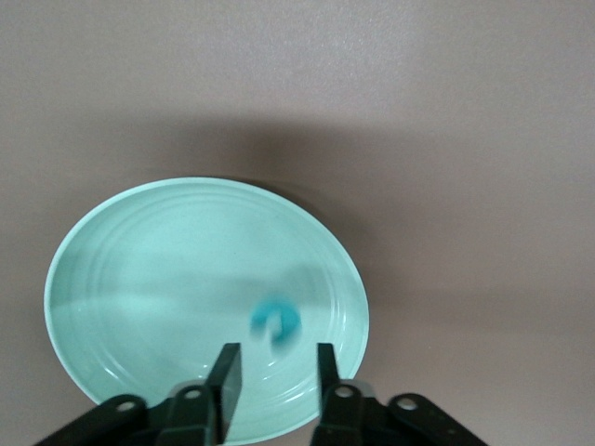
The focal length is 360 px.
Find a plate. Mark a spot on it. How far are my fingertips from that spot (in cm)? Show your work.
Where the fingertips would meet: pixel (277, 363), depth ~ 16.4 cm
Plate: pixel (139, 279), depth ~ 23.4 cm
Ahead = object depth - fingertip depth = 23.4 - 16.4 = 7.0 cm
Right of the fingertips ~ -9.5 cm
Down from the fingertips ~ -2.8 cm
Straight-line distance = sqrt(ahead**2 + right**2 + down**2) = sqrt(7.0**2 + (-9.5)**2 + (-2.8)**2) = 12.1 cm
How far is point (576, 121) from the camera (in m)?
0.210
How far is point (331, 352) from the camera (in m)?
0.150
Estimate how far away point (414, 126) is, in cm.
20.9
